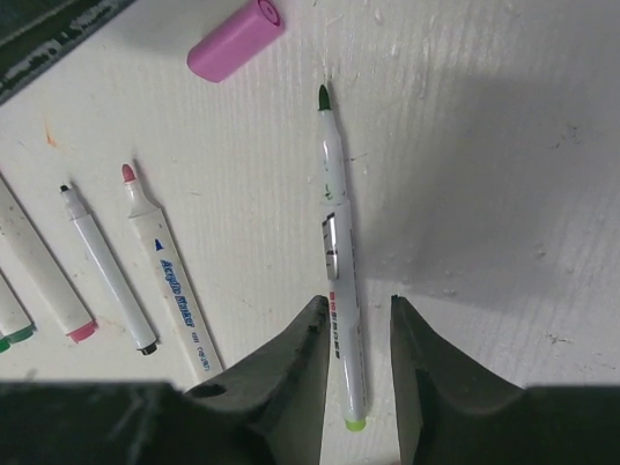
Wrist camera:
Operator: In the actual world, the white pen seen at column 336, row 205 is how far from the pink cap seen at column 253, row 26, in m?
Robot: 0.057 metres
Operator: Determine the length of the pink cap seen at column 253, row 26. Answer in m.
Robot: 0.032 metres
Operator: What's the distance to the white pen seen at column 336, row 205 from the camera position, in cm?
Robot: 14.5 centimetres
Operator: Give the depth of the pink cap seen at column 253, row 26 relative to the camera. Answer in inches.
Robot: 5.0 inches
